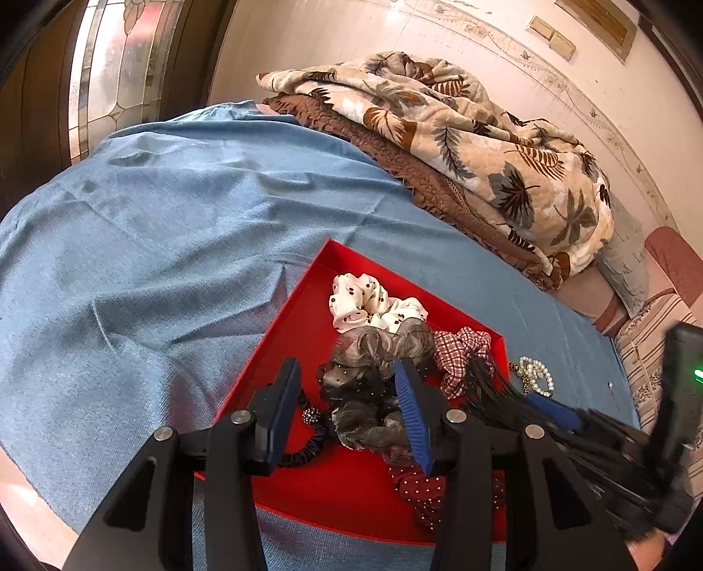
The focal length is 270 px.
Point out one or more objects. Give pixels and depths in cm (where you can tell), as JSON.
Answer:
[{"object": "black beaded hair tie", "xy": [307, 434]}, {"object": "red checked scrunchie", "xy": [457, 351], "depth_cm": 23.7}, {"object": "white dotted scrunchie", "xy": [373, 303], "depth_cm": 24.8}, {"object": "grey scrunchie", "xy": [378, 351], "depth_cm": 18.0}]

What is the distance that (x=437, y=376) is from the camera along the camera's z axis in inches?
9.16

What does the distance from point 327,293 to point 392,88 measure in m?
0.526

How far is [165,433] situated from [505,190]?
0.597 meters

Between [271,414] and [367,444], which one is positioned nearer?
[271,414]

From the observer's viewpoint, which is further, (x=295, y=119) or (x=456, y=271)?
(x=295, y=119)

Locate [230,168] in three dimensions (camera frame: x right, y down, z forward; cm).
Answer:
(-16.0, -17.1, 31.1)

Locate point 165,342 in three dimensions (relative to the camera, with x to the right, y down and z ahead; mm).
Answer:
(-135, 35, 162)

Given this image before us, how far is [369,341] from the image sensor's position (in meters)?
0.182

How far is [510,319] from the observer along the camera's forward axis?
39.0 centimetres

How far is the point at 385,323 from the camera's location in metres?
0.221

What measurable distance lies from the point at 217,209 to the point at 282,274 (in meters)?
0.130

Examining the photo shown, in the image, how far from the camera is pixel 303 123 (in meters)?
0.551

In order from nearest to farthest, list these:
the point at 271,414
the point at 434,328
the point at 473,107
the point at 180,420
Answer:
the point at 271,414
the point at 180,420
the point at 434,328
the point at 473,107

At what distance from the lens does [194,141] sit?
367mm

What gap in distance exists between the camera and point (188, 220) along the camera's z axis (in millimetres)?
255

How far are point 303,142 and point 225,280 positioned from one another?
15.31 inches

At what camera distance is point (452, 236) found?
49.4 cm
